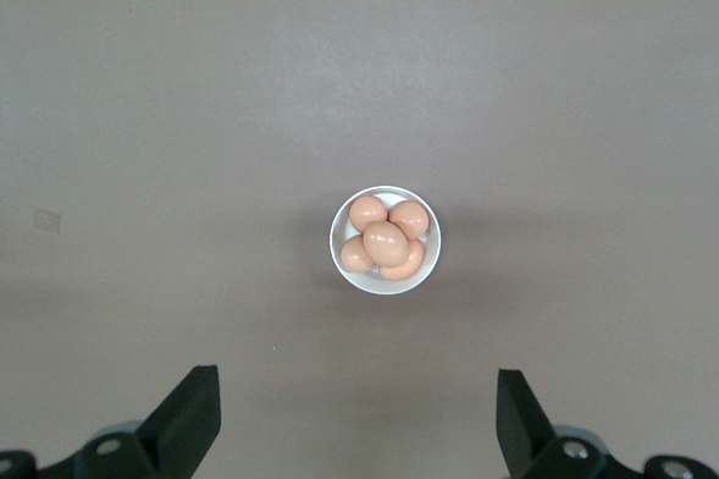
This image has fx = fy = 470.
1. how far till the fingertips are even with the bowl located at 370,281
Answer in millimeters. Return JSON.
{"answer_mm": 347}
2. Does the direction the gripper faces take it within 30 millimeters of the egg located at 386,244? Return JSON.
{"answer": true}
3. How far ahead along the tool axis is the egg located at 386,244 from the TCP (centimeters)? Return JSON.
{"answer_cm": 32.2}
